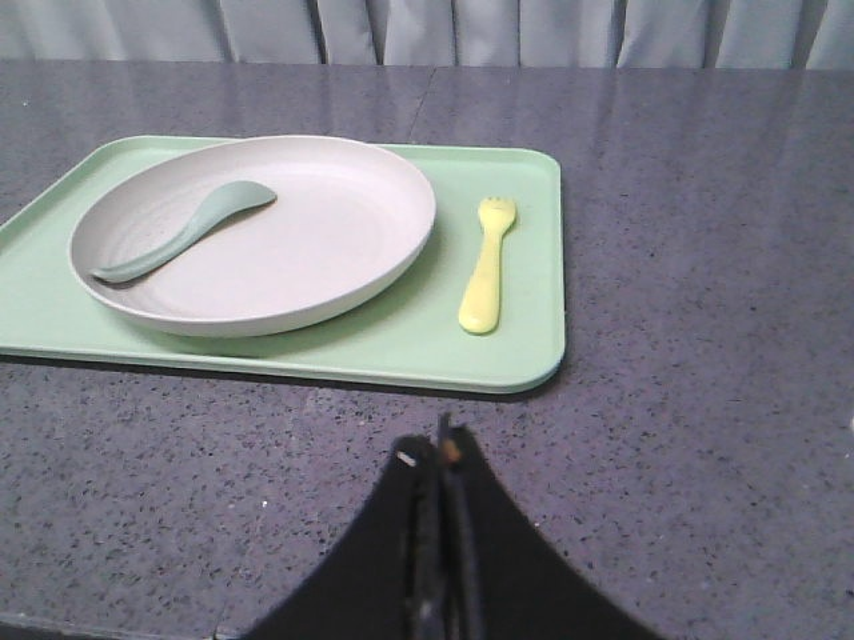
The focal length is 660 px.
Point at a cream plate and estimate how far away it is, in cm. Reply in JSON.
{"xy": [348, 223], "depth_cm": 45.3}
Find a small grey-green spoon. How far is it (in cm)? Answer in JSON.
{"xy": [238, 196], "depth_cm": 45.8}
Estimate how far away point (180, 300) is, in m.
0.39
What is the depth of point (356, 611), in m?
0.07
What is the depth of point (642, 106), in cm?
60.8
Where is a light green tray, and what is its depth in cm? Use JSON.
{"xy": [404, 339], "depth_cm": 35.6}
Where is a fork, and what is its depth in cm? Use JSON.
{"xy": [497, 212], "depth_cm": 44.2}
